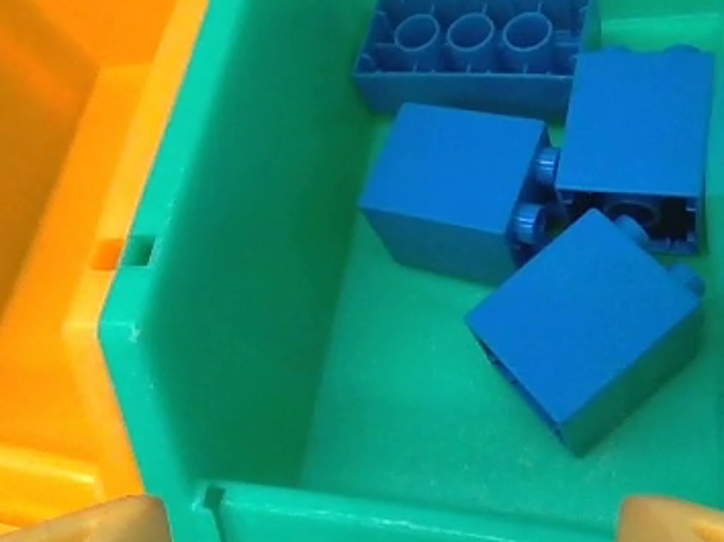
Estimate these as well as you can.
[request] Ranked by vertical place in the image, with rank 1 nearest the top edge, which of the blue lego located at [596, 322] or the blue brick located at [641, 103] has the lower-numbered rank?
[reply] the blue brick
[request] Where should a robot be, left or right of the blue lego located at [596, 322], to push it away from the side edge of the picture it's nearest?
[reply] right
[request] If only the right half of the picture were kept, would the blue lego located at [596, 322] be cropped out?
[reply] no
